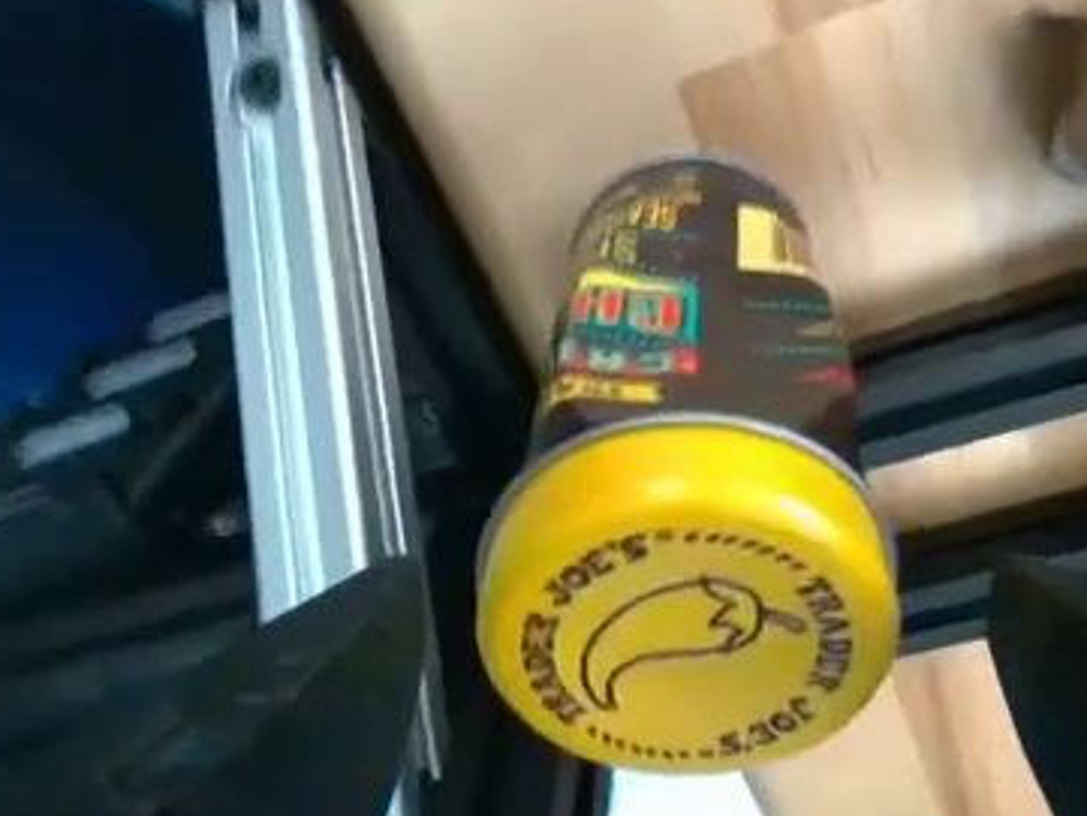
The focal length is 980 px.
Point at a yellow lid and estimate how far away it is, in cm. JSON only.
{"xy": [685, 624], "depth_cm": 10.8}
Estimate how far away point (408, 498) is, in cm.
16.4
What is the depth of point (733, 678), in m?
0.112
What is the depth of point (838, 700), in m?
0.113
